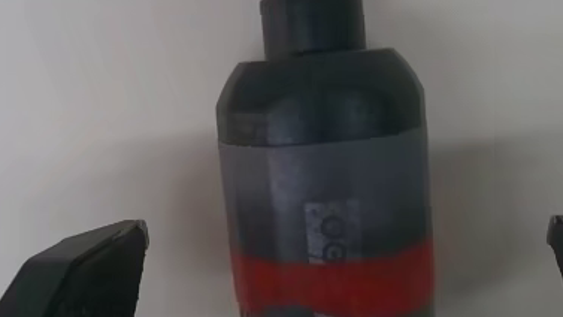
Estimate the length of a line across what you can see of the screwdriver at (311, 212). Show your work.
Actual size: about 3.4 cm
Endpoints: (228, 218), (428, 204)
Size in pixels = sqrt((428 - 228)^2 + (218 - 204)^2) = 200 px
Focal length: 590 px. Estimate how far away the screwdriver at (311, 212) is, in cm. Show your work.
Distance from the camera = focal length * actual size / size in pixels = 590 * 3.4 / 200 = 10.0 cm
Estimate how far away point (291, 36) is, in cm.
9.7
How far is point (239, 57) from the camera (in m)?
0.111
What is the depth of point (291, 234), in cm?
9.2
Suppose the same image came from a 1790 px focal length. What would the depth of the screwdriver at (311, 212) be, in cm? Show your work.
Distance from the camera = focal length * actual size / size in pixels = 1790 * 3.4 / 200 = 30.4 cm
